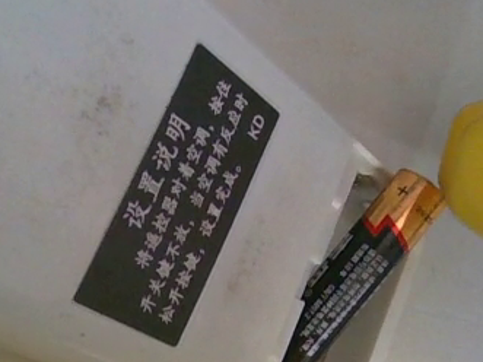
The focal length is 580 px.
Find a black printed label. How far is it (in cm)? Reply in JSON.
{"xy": [153, 262], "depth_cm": 7.5}
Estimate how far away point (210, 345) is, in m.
0.083
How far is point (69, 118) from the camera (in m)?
0.066
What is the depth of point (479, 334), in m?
0.164
